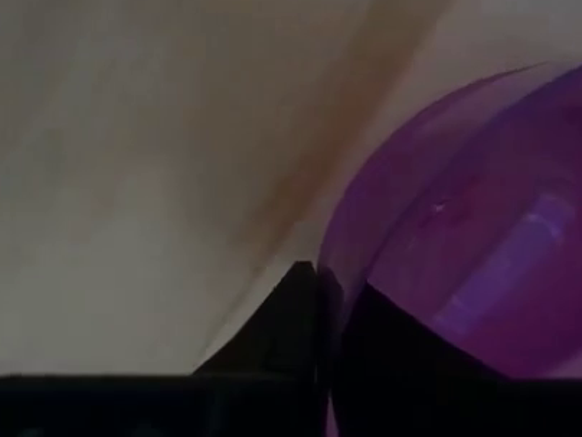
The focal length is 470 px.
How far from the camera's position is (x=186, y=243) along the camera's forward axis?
0.372 feet

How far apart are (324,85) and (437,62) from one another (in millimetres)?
25

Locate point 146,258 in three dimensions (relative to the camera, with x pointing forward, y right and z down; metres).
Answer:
(0.114, -0.036, 0.010)

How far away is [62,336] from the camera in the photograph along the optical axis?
0.120m

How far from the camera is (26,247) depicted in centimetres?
10.9

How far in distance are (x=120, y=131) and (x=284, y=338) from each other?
0.196ft

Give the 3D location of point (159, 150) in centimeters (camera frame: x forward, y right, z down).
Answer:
(10.3, -2.9, -1.5)

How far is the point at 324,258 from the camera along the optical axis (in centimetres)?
11.8

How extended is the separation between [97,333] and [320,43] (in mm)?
91

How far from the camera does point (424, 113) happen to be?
4.44 inches

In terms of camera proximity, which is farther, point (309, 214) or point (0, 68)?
point (309, 214)

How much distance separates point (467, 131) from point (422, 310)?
4.9cm

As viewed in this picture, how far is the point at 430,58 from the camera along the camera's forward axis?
0.334 feet

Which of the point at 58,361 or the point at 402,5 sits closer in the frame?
the point at 402,5

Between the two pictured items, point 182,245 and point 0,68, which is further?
point 182,245

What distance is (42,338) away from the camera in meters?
0.120

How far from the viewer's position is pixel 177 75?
0.317 feet

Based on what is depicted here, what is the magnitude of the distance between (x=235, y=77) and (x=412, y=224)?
2.24 inches

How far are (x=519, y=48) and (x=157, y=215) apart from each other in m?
0.090

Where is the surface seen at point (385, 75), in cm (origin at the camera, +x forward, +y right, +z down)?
(10.2, 2.1, -3.1)

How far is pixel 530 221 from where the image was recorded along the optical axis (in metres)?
0.126
